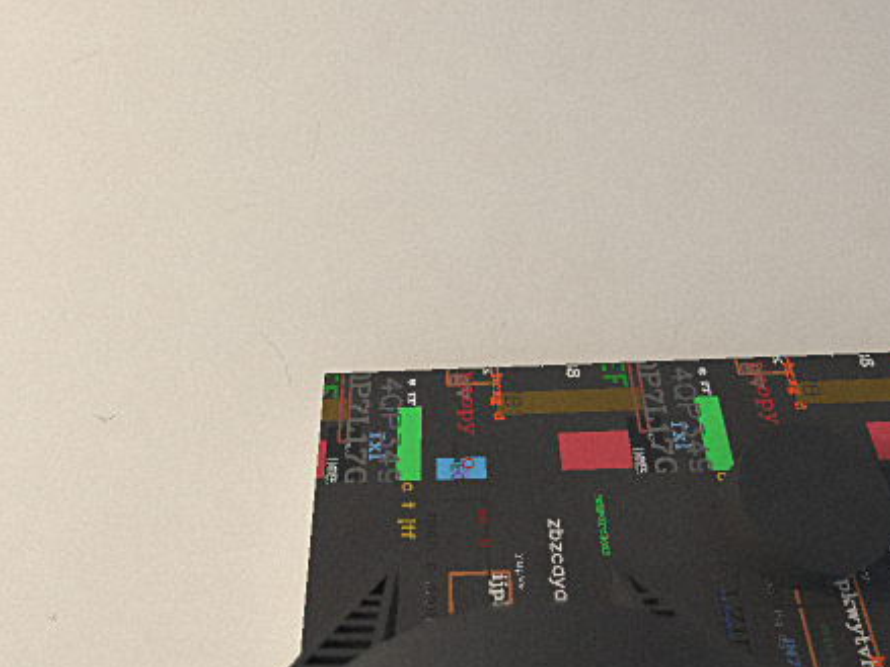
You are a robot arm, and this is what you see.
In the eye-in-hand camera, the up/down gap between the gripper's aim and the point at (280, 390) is 0.8 centimetres up.
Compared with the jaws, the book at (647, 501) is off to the right.
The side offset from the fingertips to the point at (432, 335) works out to 1.7 centimetres left.
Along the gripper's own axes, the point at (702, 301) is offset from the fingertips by 8.0 centimetres right, 3.7 centimetres up and 12.3 centimetres forward.
